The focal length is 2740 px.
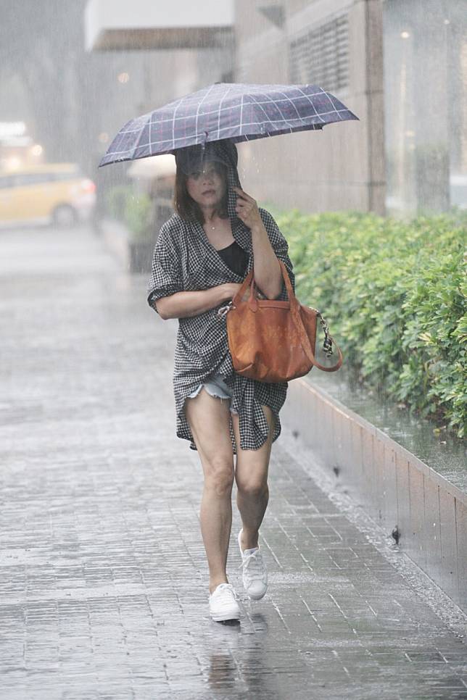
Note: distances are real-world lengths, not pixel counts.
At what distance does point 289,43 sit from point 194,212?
23405 millimetres

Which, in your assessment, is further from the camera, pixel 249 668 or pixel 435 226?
pixel 435 226

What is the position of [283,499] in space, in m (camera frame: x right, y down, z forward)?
(0.26, 0.79, 14.47)

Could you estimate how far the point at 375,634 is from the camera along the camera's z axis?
32.5 ft

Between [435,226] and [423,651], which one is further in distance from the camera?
[435,226]

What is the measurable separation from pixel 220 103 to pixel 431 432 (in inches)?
138

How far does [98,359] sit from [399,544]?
42.4ft

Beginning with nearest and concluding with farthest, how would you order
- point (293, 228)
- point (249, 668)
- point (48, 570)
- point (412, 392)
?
point (249, 668)
point (48, 570)
point (412, 392)
point (293, 228)

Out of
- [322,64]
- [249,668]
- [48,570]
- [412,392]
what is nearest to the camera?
[249,668]

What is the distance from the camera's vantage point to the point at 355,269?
56.4 ft

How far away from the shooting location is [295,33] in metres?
32.7

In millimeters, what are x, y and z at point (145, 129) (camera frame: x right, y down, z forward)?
(-328, -822, 10195)

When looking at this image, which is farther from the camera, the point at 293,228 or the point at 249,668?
the point at 293,228

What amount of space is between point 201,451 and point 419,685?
6.39 feet

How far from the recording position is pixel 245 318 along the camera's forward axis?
10.1m

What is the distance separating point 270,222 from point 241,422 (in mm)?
794

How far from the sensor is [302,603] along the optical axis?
1073 centimetres

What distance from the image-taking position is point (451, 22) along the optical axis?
72.9 feet

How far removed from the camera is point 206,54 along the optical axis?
48.8 meters

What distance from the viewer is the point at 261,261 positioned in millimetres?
10164

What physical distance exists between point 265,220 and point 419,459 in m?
1.77

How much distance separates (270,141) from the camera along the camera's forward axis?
36406 millimetres

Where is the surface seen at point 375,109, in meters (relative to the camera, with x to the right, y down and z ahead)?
(1.35, -2.28, 25.86)
